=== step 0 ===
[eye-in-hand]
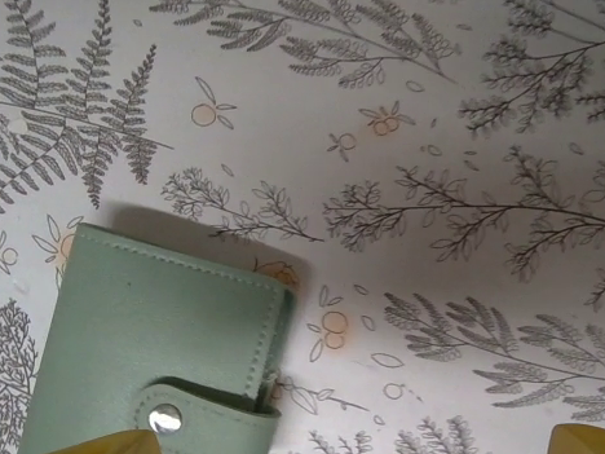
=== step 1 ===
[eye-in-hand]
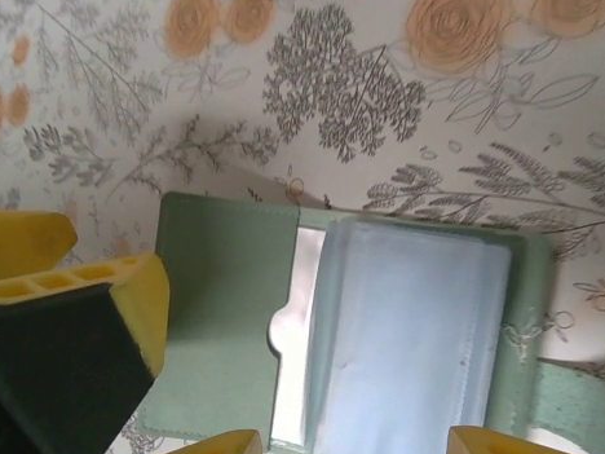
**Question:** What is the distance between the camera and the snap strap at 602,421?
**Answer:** Approx. 14.3 centimeters

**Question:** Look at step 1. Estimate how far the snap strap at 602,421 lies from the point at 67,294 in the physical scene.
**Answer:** Approx. 16.0 centimeters

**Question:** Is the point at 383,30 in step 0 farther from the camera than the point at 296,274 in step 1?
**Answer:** No

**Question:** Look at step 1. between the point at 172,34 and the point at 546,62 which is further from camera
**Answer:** The point at 172,34

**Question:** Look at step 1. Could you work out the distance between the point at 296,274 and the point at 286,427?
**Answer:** Approx. 6.7 centimeters

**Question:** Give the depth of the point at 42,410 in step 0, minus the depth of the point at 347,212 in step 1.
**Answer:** -3.5 centimeters

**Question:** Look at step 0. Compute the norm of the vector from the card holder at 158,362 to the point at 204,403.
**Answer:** Approx. 2.0 centimeters

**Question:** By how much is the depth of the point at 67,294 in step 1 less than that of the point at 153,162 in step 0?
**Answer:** 4.9 centimeters

